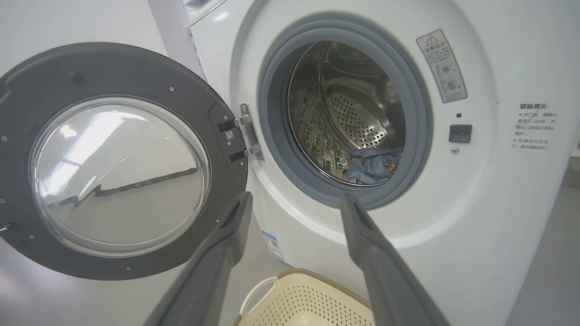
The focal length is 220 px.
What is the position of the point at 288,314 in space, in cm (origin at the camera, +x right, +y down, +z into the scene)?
(0.0, 34.3, 56.8)

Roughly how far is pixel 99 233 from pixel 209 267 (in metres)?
0.481

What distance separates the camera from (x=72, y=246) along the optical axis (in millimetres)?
395

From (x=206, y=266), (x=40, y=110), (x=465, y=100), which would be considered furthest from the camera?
(x=40, y=110)

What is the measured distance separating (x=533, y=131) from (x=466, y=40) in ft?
0.367

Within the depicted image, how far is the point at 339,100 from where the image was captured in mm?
750

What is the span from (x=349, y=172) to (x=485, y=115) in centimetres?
35.3

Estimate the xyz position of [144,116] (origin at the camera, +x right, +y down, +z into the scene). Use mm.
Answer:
(-253, -113, 386)

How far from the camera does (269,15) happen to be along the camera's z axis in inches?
14.02

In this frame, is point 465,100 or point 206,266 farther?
point 465,100

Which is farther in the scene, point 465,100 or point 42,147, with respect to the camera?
point 42,147

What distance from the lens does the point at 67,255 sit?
1.310ft

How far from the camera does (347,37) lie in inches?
11.53

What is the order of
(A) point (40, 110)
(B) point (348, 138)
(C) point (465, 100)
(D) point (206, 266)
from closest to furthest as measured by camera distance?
(D) point (206, 266), (C) point (465, 100), (A) point (40, 110), (B) point (348, 138)

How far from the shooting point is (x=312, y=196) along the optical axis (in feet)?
1.634

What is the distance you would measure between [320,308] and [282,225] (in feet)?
0.743

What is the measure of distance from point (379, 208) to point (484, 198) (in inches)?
6.14

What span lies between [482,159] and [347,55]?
1.691ft

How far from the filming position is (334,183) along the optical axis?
528 mm

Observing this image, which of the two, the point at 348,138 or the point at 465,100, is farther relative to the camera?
the point at 348,138

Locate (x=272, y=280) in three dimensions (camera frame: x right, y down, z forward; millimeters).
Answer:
(-40, 237, 528)

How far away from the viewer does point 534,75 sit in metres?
0.187

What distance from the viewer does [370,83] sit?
0.641 meters
